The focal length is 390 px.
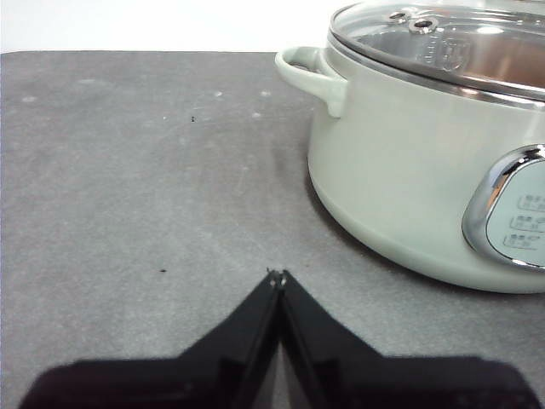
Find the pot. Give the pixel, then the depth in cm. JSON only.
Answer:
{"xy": [409, 170], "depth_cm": 21.8}

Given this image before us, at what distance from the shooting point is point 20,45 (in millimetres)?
653

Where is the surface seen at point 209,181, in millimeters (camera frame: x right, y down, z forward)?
(-65, -22, 361)

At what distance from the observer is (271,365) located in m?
0.12

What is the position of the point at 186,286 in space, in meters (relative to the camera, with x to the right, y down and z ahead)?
(-0.062, 0.055, 0.260)

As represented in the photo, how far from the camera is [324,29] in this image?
0.70 metres

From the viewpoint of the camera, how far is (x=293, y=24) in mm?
690

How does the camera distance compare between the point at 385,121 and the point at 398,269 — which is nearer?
the point at 385,121

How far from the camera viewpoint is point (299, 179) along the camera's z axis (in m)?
0.37

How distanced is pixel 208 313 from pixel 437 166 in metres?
0.16

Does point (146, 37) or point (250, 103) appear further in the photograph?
point (146, 37)

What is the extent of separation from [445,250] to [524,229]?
0.141 feet

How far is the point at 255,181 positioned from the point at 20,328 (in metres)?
0.21

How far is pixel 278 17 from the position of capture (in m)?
0.68

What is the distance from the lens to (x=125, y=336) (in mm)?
230

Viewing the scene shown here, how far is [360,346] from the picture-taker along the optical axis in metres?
0.08

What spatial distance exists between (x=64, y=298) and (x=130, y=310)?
0.04m

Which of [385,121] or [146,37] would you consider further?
[146,37]
